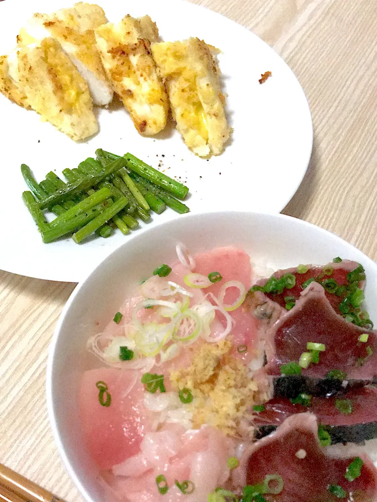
check: width of the fried hanpen cheese stick at (134, 71) < 4.5 centimeters? Answer yes or no. -> yes
From the image, estimate how long the fried hanpen cheese stick at (134, 71) really is. -> 7.4 centimeters
What's the overall length of the tuna sashimi slice at (232, 271)? -> 5.3 centimeters
how far is the dark red tuna slice at (319, 276) from the fried hanpen cheese stick at (134, 71) in real life -> 19.5 centimeters
